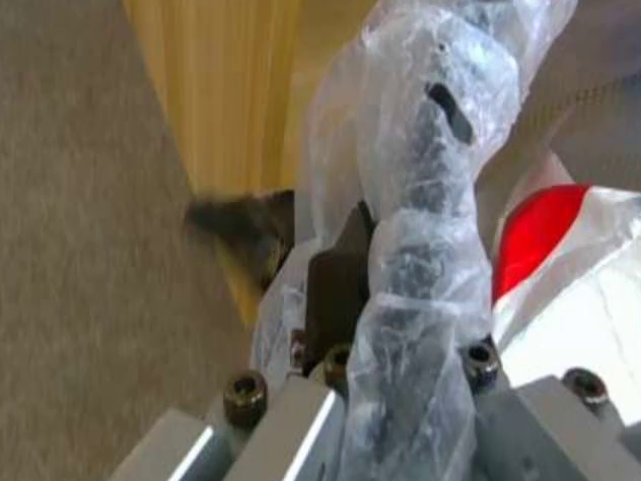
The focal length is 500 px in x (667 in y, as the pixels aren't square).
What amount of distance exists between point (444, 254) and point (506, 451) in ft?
0.10

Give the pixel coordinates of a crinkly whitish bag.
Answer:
(434, 131)

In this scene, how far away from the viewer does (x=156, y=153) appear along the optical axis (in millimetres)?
535

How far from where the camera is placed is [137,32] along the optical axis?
604 mm

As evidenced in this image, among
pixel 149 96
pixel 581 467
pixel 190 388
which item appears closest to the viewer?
pixel 581 467

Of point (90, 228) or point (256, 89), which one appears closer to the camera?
point (256, 89)

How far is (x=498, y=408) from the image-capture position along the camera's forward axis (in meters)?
0.09

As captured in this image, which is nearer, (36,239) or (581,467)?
(581,467)

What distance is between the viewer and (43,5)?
2.011ft

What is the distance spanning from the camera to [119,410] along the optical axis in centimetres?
40.2

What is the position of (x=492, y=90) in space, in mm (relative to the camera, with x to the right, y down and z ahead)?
(40, -26, 115)

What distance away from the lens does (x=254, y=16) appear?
292mm

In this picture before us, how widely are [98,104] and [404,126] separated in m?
0.52

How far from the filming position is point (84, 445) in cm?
38.4

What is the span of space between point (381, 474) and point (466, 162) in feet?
0.17

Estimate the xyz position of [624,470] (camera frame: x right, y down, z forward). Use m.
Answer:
(0.044, 0.025, 0.070)

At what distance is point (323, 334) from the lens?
0.378 feet

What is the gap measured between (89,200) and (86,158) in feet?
0.14
